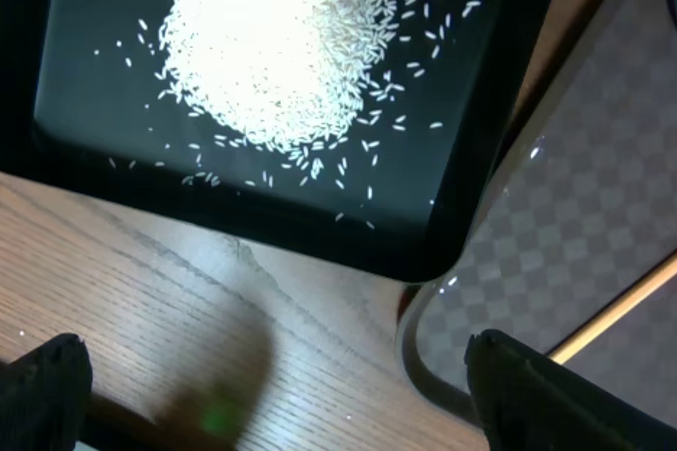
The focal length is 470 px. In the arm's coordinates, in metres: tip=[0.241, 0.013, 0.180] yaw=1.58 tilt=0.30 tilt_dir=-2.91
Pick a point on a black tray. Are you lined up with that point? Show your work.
Black tray: pixel (65, 125)
Going straight down, the gripper lands at: (294, 198)
Error right in the image ≈ -0.141 m
Error up in the image ≈ 0.042 m
Image right, in the arm's axes = (cos(yaw), sin(yaw)) = (cos(1.58), sin(1.58)) = (-0.009, 1.000)
Image up, in the arm's axes = (-sin(yaw), cos(yaw)) = (-1.000, -0.009)
Move = error right × image right + error up × image up = -0.141 × (-0.009, 1.000) + 0.042 × (-1.000, -0.009) = (-0.041, -0.141) m
Goal = tip + move = (0.241, 0.013) + (-0.041, -0.141) = (0.200, -0.128) m
Length of the move = √((-0.041)² + (-0.141)²) = 0.147 m
Lined up (within 0.02 m)? 0.147 ≥ 0.02, so no
